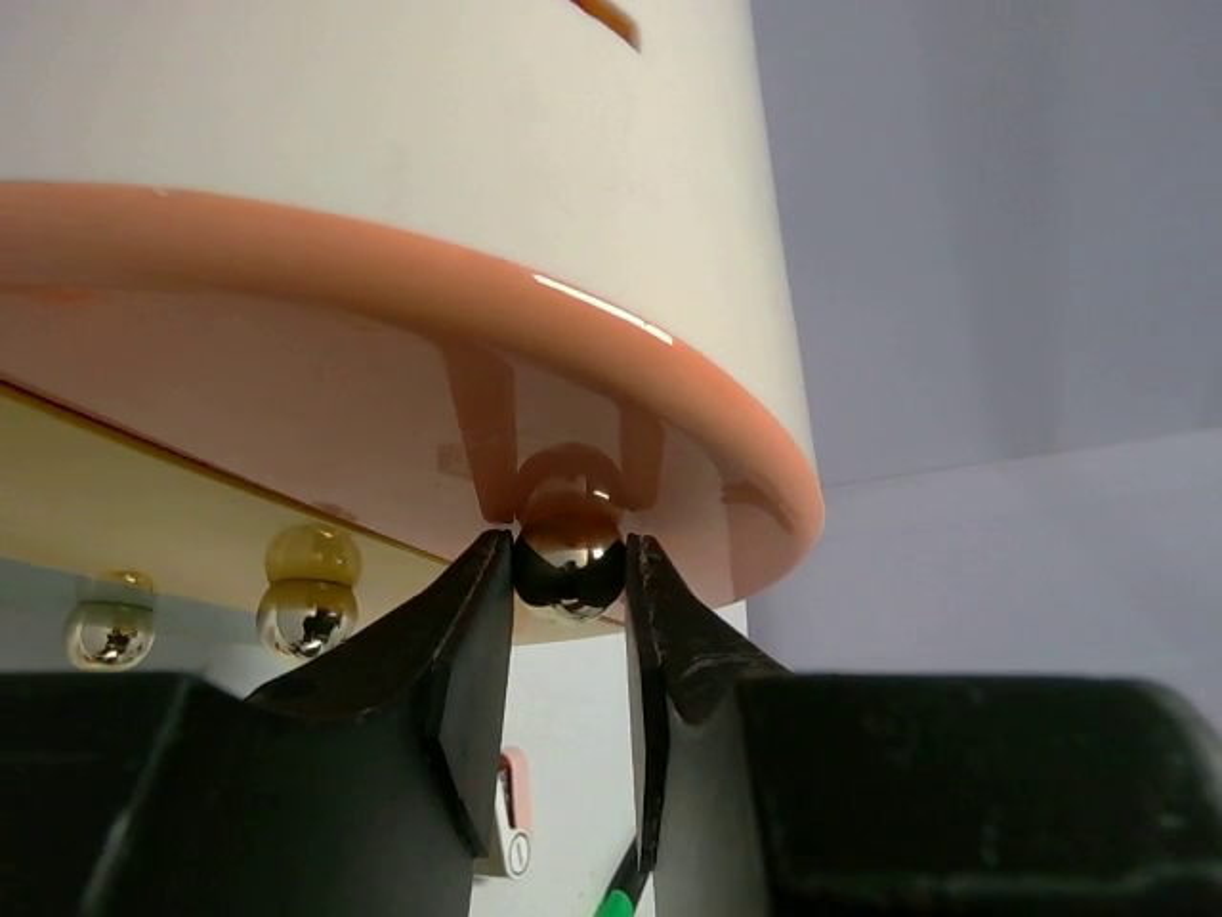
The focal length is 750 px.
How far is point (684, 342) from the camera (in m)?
0.11
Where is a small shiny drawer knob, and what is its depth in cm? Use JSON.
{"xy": [312, 562], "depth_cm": 17.1}
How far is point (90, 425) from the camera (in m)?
0.11
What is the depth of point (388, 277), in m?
0.08
